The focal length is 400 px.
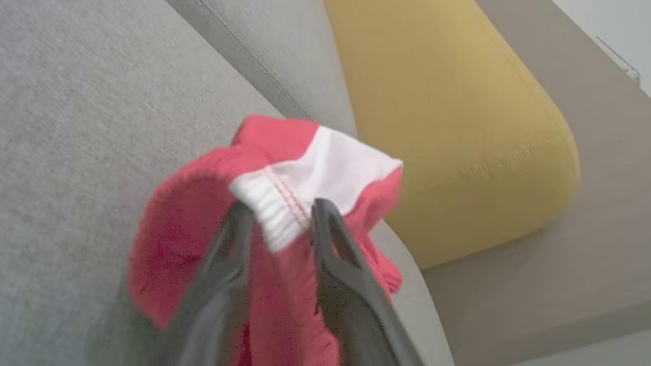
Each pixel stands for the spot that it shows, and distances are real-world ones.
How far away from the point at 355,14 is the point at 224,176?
110.0 centimetres

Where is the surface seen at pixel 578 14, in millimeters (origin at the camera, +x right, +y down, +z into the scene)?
(894, -598, 1473)

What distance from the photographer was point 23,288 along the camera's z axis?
10.3 centimetres

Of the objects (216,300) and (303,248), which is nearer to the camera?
(216,300)

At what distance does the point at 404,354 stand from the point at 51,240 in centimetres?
11.2

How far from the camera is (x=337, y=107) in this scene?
2.220 feet

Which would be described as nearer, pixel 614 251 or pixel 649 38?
pixel 614 251

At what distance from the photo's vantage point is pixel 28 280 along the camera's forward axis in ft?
0.34

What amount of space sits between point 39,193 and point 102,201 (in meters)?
0.02

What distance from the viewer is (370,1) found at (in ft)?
3.56

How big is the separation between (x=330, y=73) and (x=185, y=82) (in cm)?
50.7

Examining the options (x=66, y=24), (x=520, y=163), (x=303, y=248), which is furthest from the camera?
(x=520, y=163)

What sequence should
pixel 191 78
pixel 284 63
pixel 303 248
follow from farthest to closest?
pixel 284 63 > pixel 191 78 > pixel 303 248

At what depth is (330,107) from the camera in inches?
25.34

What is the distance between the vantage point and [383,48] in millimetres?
958

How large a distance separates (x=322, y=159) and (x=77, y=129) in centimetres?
9.5

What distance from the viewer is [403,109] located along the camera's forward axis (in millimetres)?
827

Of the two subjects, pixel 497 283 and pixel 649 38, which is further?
pixel 649 38

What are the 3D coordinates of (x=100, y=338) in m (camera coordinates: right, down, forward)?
(-0.071, 0.049, 0.118)

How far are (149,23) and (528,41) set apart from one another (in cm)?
119.8

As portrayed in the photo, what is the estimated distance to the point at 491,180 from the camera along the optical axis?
2.344 ft

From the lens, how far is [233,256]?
8.0 cm

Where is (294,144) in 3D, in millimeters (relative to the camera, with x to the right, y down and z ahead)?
(-10, -12, 125)
